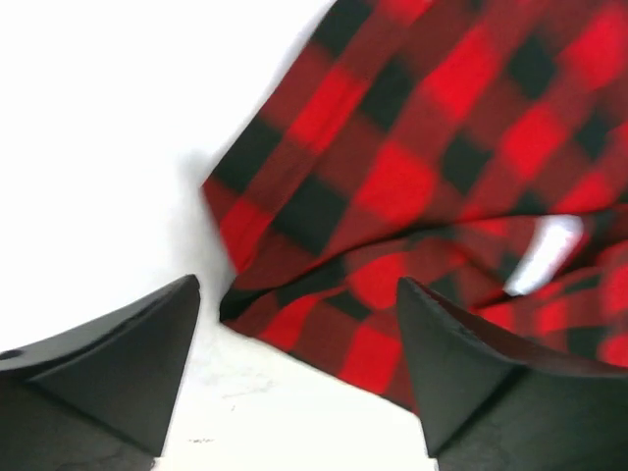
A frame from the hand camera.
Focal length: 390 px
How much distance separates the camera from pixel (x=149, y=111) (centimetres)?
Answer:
19.1 centimetres
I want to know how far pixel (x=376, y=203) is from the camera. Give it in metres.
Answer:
0.219 metres
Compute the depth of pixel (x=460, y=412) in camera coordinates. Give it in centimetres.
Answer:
8.7 centimetres
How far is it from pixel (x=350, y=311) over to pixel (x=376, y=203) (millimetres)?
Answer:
75 millimetres
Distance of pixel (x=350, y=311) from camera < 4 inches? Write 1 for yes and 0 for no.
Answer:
0
